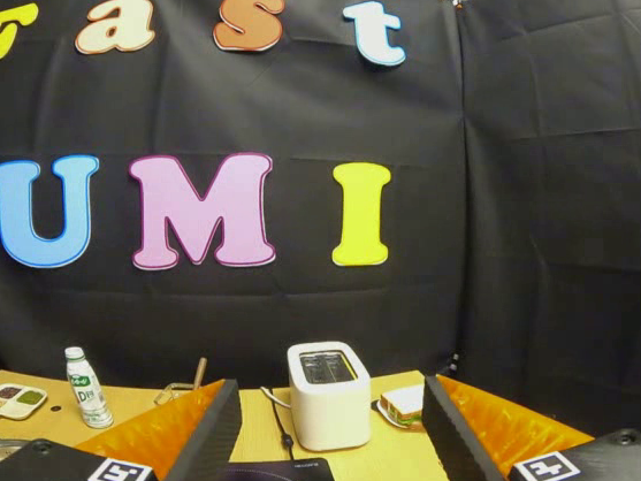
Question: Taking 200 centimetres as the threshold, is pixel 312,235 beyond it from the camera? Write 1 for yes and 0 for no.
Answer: 0

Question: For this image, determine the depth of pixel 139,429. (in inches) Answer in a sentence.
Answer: Relative to the camera, pixel 139,429 sits at a depth of 3.8 inches.

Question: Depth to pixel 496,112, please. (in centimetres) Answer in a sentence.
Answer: The range from the camera to pixel 496,112 is 104.6 centimetres.

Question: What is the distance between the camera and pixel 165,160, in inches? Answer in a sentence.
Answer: Along the camera's viewing axis, pixel 165,160 is 33.8 inches out.

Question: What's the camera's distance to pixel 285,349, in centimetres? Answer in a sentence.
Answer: In camera coordinates, pixel 285,349 has a depth of 97.3 centimetres.

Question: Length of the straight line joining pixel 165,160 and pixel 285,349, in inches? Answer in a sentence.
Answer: The distance from pixel 165,160 to pixel 285,349 is 25.7 inches.

